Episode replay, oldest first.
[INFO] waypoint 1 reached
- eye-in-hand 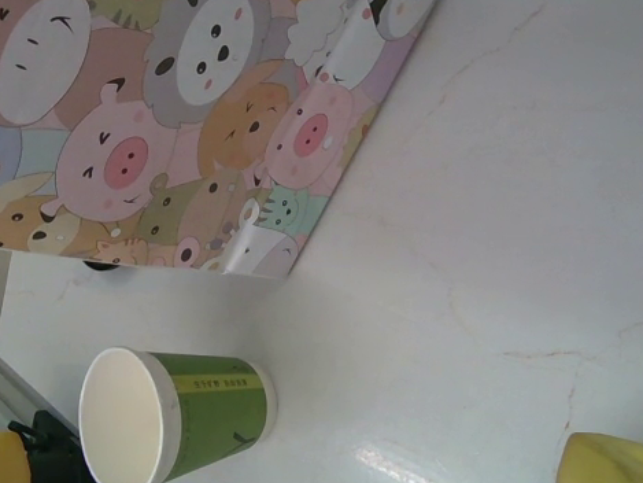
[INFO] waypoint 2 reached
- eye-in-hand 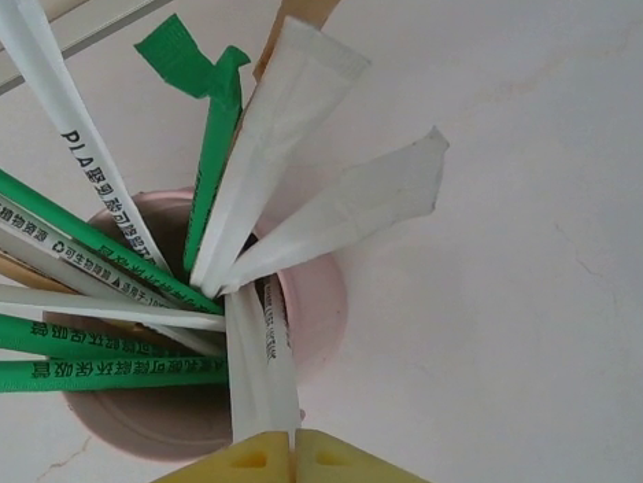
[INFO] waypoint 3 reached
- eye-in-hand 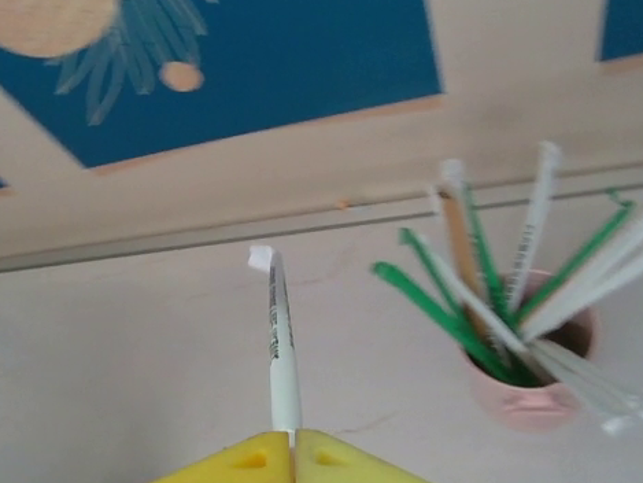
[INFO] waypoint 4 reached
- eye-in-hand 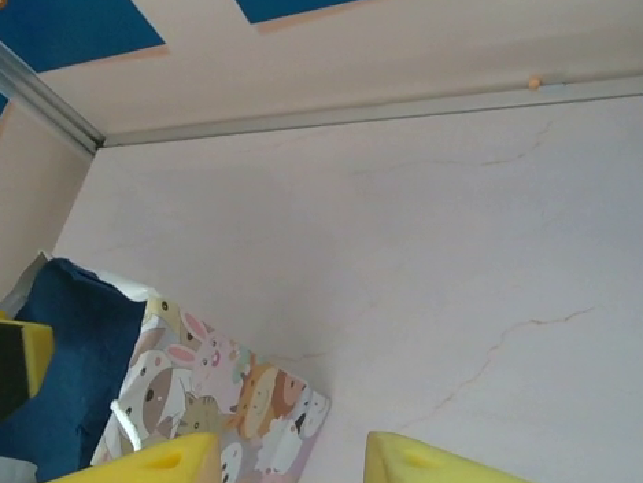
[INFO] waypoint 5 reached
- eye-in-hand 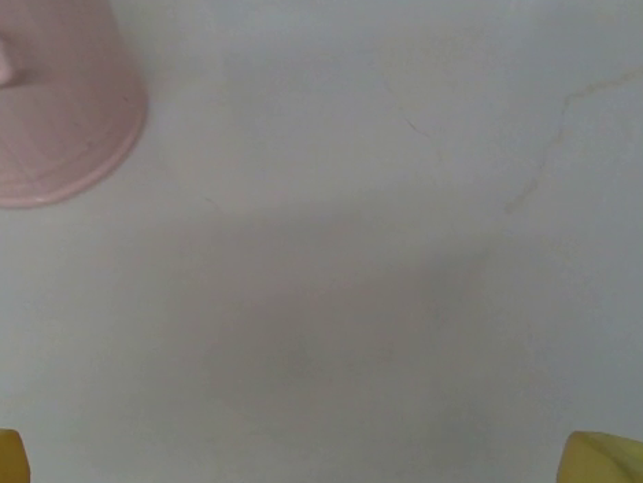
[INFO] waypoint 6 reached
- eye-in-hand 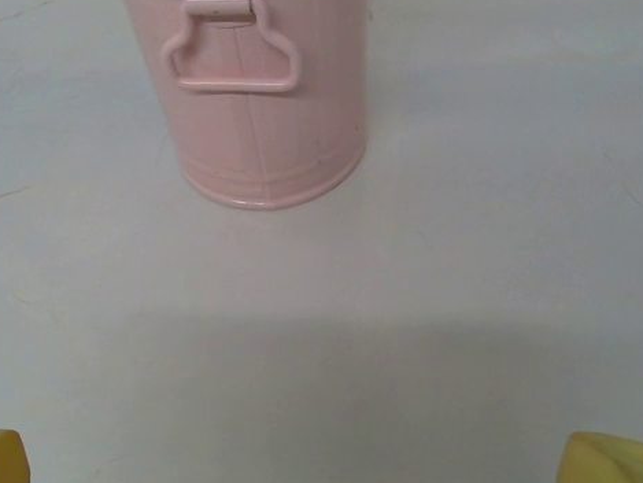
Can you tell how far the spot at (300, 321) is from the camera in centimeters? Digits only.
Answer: 20.4
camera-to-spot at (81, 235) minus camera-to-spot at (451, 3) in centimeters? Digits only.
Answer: -9.3
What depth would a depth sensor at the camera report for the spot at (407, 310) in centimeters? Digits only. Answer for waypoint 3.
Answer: 54.6
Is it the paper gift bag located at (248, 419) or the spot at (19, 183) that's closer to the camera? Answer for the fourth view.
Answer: paper gift bag located at (248, 419)
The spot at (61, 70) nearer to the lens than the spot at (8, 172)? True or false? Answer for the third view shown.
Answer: true
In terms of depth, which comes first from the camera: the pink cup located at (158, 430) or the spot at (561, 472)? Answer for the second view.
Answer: pink cup located at (158, 430)
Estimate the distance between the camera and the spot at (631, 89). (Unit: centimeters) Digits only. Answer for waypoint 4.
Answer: 53.2
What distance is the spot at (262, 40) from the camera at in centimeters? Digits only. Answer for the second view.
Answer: 29.9
